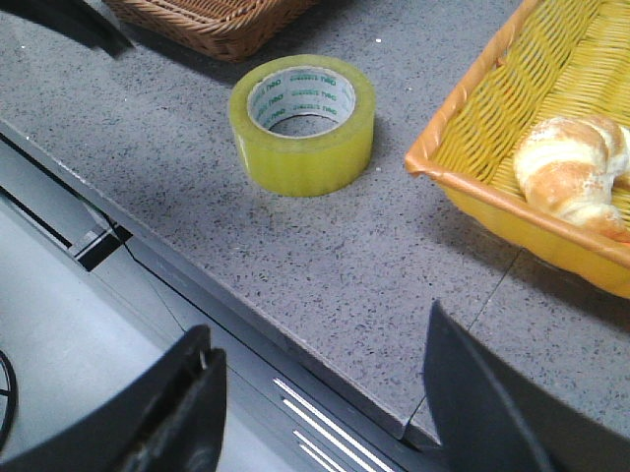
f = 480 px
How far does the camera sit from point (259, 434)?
103.9 cm
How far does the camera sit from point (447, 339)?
9.9 cm
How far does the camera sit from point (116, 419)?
7.5 cm
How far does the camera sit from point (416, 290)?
31.8 cm
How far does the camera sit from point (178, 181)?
38.7 cm
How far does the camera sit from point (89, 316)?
123.3 cm
